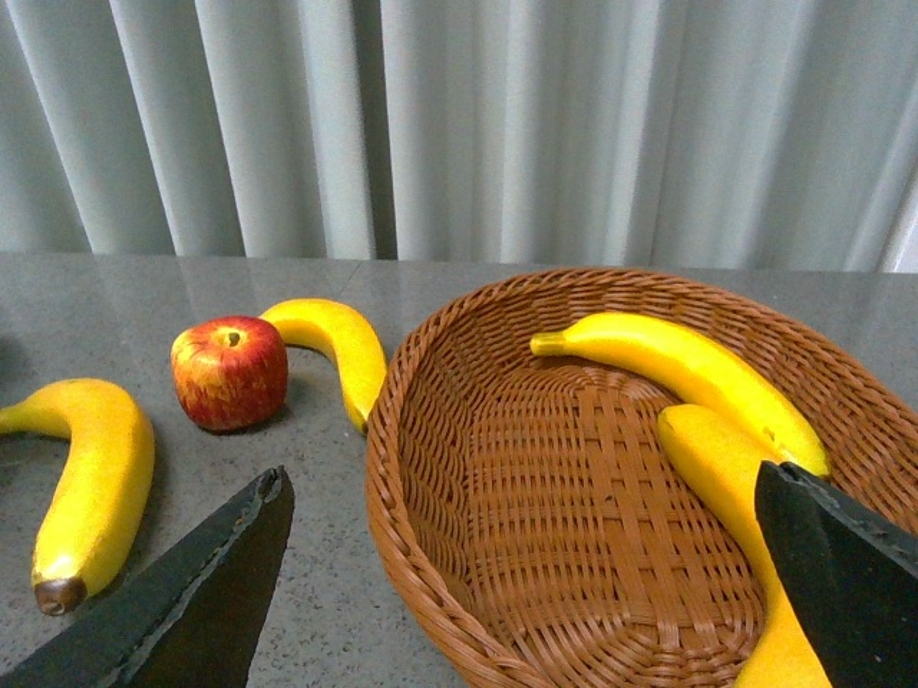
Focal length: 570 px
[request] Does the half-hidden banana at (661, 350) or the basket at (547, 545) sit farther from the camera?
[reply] the half-hidden banana
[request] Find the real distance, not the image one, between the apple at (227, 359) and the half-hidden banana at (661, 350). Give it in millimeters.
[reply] roughly 271 millimeters
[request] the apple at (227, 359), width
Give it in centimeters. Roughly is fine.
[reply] roughly 7 centimeters
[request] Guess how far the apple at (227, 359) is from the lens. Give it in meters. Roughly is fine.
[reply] roughly 0.34 meters
